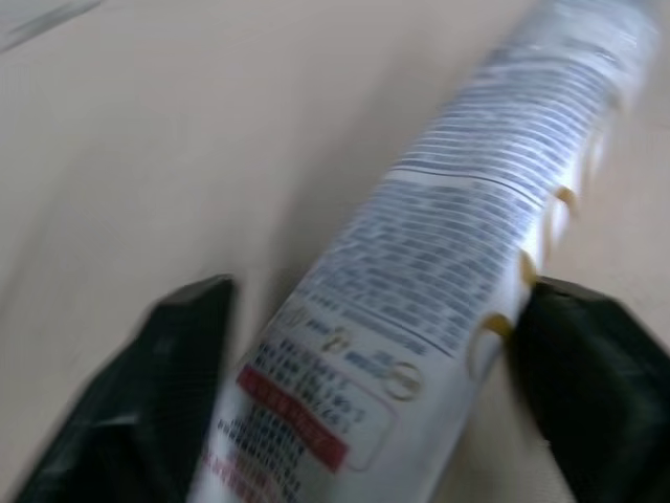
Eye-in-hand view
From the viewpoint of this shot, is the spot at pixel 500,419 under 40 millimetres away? No
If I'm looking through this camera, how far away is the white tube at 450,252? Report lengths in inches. 3.1 inches
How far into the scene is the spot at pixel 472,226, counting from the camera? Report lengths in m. 0.083 metres
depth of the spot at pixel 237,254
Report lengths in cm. 12.1 centimetres
